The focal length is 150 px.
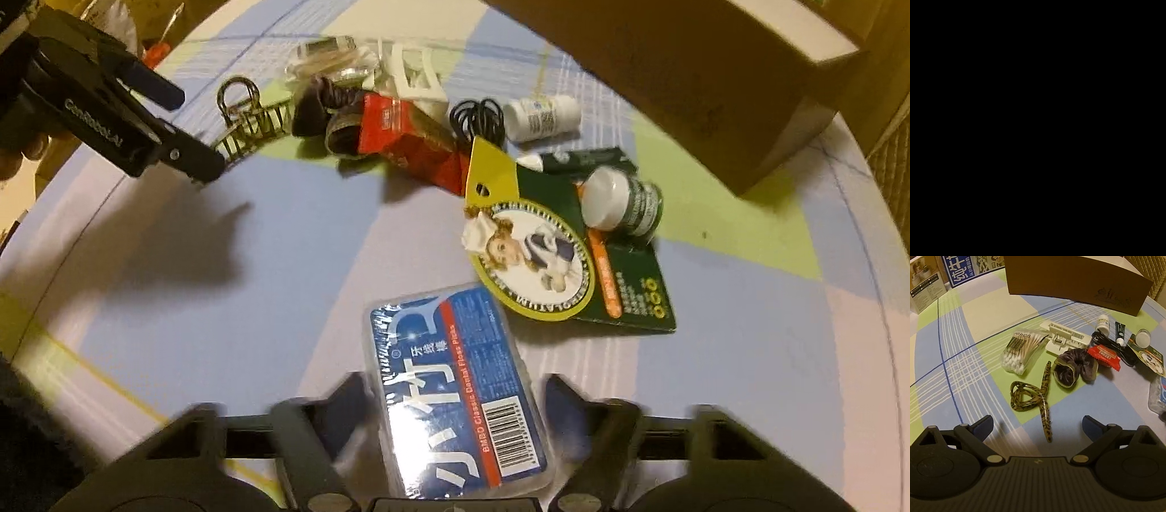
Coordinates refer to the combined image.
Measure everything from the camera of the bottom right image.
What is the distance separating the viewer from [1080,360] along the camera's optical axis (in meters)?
0.197

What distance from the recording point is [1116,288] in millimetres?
243

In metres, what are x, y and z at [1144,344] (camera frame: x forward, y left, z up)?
(0.222, -0.206, 0.075)

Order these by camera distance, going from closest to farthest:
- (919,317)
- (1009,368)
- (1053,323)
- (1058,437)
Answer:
(1058,437) → (1009,368) → (1053,323) → (919,317)

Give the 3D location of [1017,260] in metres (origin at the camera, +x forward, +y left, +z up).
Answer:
(0.231, 0.044, 0.268)

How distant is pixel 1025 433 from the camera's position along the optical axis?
181 mm

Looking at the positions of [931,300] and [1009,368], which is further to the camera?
[931,300]

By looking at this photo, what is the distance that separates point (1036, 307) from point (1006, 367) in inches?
6.87

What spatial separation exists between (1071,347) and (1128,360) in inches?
4.24

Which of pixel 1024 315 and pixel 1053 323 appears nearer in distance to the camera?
pixel 1053 323

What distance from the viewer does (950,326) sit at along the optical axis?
0.912 ft

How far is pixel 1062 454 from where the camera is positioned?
0.548 ft

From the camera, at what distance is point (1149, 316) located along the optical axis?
300 mm

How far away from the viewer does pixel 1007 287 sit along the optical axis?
0.344 meters

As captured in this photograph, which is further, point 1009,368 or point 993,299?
point 993,299

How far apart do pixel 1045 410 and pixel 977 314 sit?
10.60 inches

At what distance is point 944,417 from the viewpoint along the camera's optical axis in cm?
19.0

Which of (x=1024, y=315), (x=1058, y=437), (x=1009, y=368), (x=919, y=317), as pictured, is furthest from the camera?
(x=919, y=317)

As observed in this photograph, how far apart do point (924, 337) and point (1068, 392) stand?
0.351m

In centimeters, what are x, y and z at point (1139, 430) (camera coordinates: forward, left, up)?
(7.6, -6.7, -3.1)

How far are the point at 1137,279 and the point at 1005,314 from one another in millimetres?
312

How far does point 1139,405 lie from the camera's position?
19.0 cm

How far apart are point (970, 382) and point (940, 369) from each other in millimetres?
79
